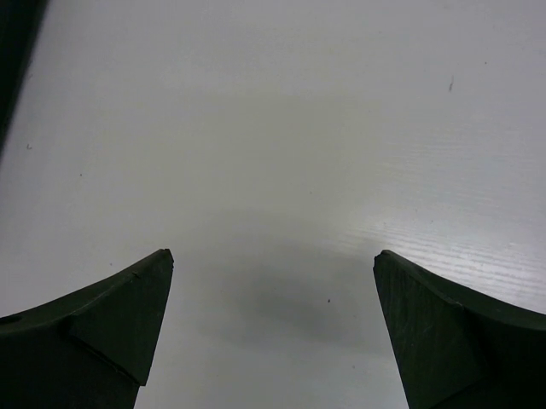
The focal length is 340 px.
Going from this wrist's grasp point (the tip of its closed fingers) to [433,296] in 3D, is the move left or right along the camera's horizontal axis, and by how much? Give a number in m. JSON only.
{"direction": "right", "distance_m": 0.046}

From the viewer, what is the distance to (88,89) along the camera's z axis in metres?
0.37

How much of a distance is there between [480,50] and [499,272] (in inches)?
7.20

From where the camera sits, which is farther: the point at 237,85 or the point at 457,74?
the point at 237,85

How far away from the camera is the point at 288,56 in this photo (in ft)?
1.05

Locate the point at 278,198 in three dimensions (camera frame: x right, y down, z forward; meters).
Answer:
(-0.001, -0.009, 0.304)

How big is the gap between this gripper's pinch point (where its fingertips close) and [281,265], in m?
0.15

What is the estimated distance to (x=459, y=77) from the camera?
280mm

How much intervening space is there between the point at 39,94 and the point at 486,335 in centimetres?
47.8

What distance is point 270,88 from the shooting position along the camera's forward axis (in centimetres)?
32.2

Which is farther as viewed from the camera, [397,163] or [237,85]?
[237,85]

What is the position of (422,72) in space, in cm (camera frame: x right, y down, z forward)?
(12.5, -11.9, 28.9)

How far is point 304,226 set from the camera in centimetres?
29.4

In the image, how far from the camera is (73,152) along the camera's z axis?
365 millimetres

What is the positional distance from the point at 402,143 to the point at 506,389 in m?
0.24

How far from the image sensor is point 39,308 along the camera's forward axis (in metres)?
0.09

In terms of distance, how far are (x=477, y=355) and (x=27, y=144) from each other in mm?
468

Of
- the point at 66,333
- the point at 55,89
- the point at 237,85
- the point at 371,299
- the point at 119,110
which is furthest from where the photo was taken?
the point at 55,89

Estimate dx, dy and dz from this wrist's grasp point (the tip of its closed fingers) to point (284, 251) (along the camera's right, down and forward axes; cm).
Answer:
(0.8, 1.6, 14.7)

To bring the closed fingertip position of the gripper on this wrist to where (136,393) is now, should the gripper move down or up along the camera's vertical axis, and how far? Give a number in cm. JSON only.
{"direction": "down", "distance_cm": 4.0}

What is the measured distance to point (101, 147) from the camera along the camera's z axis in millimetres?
356

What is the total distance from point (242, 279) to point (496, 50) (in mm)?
289

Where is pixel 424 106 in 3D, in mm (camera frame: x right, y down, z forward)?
(124, -87, 284)

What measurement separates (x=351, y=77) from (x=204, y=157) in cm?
15.7

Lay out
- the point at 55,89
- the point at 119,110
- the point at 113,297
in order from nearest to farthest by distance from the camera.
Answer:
the point at 113,297
the point at 119,110
the point at 55,89

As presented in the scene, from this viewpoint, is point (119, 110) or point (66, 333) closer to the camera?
point (66, 333)

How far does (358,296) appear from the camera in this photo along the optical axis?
275 mm
